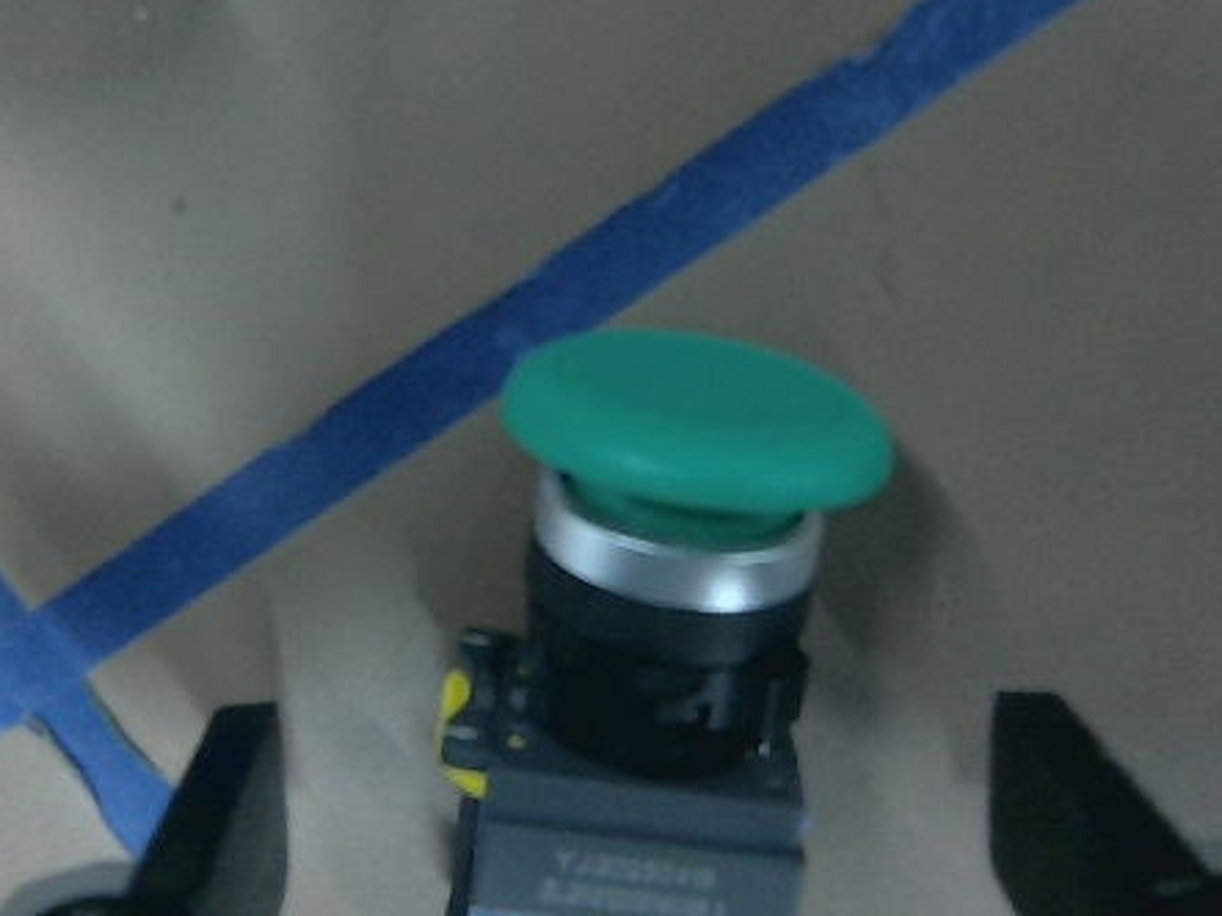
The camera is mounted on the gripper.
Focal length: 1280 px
Does the green button at pixel [690, 440] measure less than 8 centimetres from side to side? Yes or no?
Yes
